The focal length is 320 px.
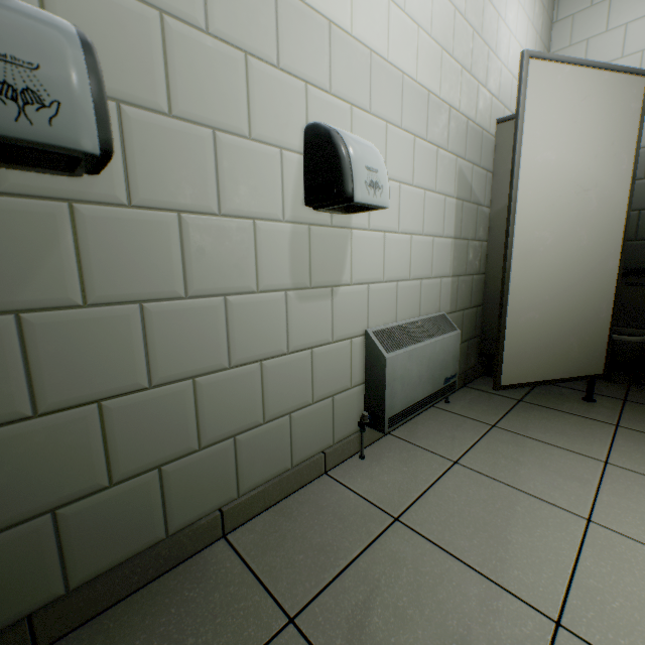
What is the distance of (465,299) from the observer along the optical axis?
7.77ft

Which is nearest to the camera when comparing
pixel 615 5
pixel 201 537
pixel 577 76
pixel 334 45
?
pixel 201 537

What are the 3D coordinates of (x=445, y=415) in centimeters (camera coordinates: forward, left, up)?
(202, -77, -58)

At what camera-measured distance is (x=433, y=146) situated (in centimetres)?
183

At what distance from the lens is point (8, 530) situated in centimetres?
75

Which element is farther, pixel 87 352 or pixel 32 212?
pixel 87 352

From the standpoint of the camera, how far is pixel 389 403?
60.9 inches

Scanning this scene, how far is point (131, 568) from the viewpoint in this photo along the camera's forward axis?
3.07ft

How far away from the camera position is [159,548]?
38.9 inches

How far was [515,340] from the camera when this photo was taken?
1870mm

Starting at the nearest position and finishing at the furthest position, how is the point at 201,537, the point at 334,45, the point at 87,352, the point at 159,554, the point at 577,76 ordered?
1. the point at 87,352
2. the point at 159,554
3. the point at 201,537
4. the point at 334,45
5. the point at 577,76

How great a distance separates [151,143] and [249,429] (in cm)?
95

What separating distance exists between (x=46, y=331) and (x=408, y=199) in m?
1.61

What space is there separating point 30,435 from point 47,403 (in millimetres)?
79

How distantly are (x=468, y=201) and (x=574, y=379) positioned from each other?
134 centimetres

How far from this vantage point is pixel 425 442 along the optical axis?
172cm

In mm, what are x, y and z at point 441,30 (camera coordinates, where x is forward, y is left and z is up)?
(1746, -647, 1580)

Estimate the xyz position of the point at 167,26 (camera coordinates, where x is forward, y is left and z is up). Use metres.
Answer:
(0.86, 0.41, 0.78)

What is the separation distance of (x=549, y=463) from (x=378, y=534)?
0.97 meters

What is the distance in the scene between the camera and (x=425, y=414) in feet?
6.69

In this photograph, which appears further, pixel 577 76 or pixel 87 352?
pixel 577 76

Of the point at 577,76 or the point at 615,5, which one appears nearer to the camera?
the point at 577,76

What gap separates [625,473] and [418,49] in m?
2.24
